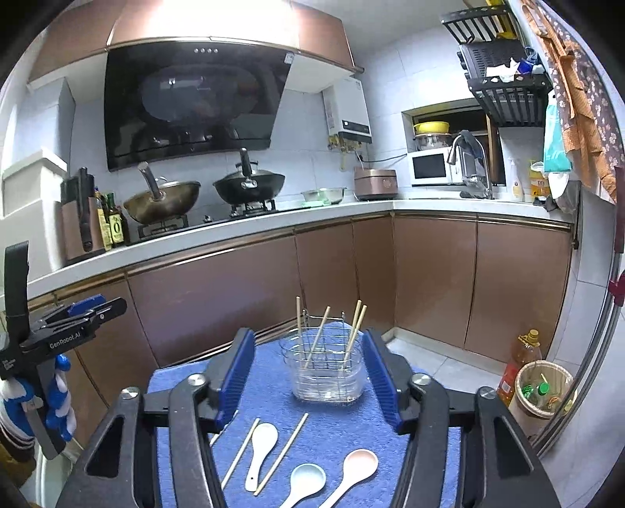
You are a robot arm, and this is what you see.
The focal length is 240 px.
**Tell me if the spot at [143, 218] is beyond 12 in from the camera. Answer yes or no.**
yes

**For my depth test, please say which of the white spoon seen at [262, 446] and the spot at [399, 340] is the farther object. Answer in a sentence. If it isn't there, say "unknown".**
Comparing the spot at [399, 340] and the white spoon seen at [262, 446], the more distant object is the spot at [399, 340].

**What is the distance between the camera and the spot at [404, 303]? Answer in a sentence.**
The picture puts the spot at [404, 303] at a depth of 49.3 in.

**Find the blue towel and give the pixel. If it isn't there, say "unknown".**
[335, 426]

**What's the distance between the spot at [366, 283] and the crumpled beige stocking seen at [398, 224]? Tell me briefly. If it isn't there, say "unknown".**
unknown

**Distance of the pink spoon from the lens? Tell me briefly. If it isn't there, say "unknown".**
The pink spoon sits 10.5 in from the camera.

